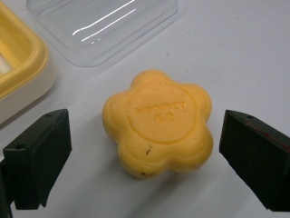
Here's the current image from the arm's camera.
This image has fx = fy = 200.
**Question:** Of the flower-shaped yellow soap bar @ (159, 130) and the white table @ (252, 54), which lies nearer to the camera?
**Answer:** flower-shaped yellow soap bar

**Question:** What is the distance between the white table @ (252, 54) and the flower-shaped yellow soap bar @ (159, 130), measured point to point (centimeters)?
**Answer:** 13.0

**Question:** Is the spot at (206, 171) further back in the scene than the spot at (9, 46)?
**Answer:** no

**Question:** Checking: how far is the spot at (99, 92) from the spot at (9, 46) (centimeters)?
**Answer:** 8.5

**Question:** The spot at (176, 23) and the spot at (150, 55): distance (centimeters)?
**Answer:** 5.0

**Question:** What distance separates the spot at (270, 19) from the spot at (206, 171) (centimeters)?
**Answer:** 17.0

